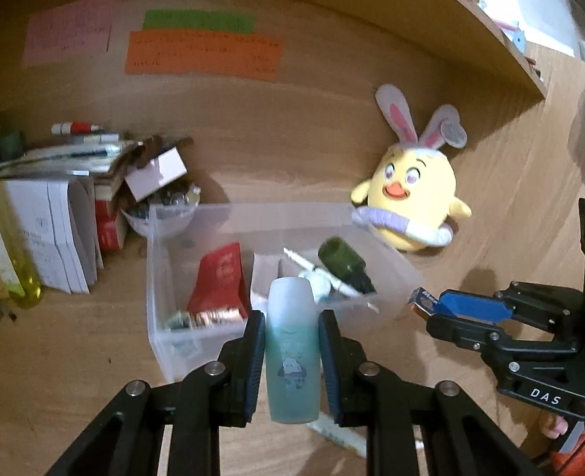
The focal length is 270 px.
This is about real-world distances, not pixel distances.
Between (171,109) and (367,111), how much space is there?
12.18 inches

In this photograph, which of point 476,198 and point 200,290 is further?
point 476,198

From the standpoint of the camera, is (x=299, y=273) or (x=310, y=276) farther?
(x=299, y=273)

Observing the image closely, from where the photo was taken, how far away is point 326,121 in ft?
1.291

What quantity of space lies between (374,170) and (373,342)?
33.4 cm

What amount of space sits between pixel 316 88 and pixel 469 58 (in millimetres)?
275

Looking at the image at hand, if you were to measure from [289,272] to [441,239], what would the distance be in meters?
0.233

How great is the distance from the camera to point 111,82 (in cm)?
24.2

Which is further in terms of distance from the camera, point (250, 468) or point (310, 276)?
point (310, 276)

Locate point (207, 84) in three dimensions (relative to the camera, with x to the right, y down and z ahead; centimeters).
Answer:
(-11.3, -20.7, 30.1)

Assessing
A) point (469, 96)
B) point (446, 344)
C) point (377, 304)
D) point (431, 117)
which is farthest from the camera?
point (431, 117)

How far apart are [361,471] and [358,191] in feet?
1.421

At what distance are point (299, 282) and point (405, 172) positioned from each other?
0.320 m

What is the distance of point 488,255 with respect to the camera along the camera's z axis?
13.89 inches

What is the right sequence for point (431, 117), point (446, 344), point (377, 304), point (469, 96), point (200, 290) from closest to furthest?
1. point (377, 304)
2. point (200, 290)
3. point (446, 344)
4. point (469, 96)
5. point (431, 117)

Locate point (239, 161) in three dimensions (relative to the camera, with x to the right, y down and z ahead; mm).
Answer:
(-80, -117, 386)

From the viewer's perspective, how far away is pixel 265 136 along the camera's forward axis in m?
0.377

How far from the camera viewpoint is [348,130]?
1.361 feet

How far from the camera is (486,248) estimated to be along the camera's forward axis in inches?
14.02

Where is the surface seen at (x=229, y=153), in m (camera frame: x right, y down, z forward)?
(-0.094, -0.126, 0.373)

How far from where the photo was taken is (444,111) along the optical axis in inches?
15.01

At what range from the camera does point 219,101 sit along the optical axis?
321 millimetres

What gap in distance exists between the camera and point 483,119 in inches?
13.08
